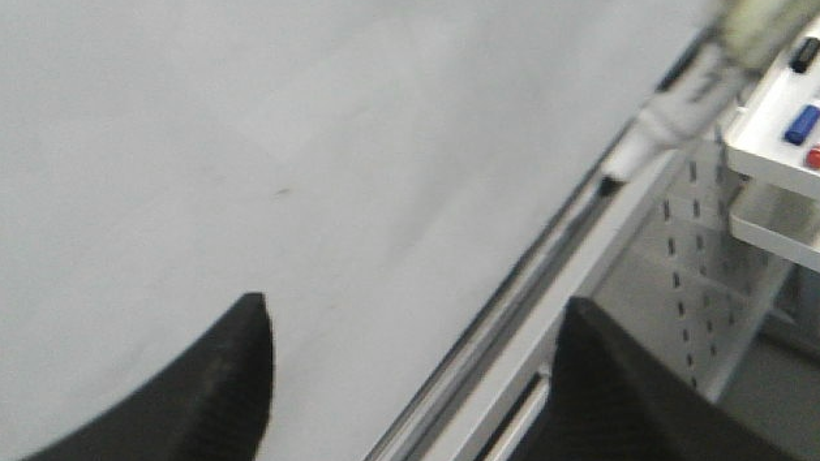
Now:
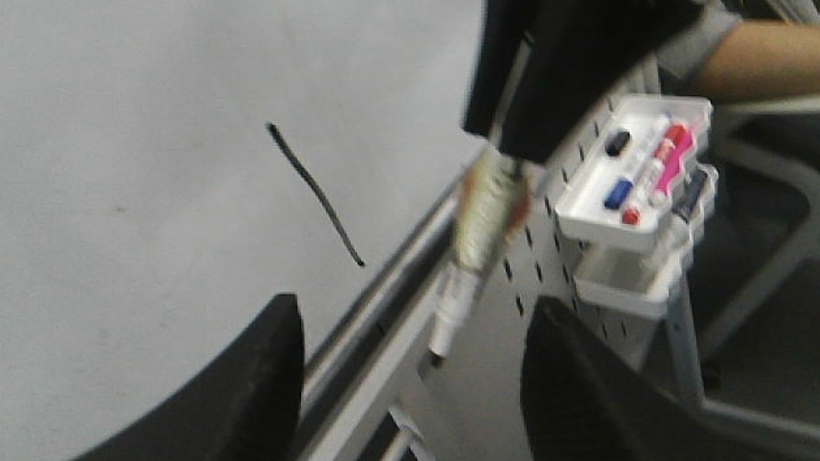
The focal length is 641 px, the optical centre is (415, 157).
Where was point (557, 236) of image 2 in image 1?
[721, 169]
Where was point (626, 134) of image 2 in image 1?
[816, 44]
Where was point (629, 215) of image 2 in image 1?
[815, 155]
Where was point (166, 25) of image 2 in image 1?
out of view
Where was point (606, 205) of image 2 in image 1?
[786, 136]
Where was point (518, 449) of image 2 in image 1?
hidden
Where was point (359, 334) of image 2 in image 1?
[516, 300]
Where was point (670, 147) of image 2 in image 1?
out of view
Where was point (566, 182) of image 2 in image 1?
[741, 106]
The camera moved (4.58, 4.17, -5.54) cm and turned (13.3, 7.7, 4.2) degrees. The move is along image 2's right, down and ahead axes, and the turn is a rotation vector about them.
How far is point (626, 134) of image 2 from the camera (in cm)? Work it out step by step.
Match in image 1: (816, 44)
Lens distortion: small
Without the rotation = (816, 44) rotated by (-13.3, -7.7, -4.2) degrees = (696, 173)
Parallax in x = 696 - 626 = 70 px
Pixels from centre = 696 - 415 = 281 px
Depth = (focal length * move right - pixels from centre * move ahead) / parallax = (641 * 4.58 - 281 * (-5.54)) / 70 = (2935.78 - (-1556.74)) / 70 = 4492.52 / 70 = 64.2 cm
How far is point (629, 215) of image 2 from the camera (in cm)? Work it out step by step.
Match in image 1: (815, 155)
Lens distortion: small
Without the rotation = (815, 155) rotated by (-13.3, -7.7, -4.2) degrees = (715, 276)
Parallax in x = 715 - 629 = 86 px
Pixels from centre = 715 - 415 = 300 px
Depth = (focal length * move right - pixels from centre * move ahead) / parallax = (641 * 4.58 - 300 * (-5.54)) / 86 = (2935.78 - (-1662)) / 86 = 4597.78 / 86 = 53.5 cm
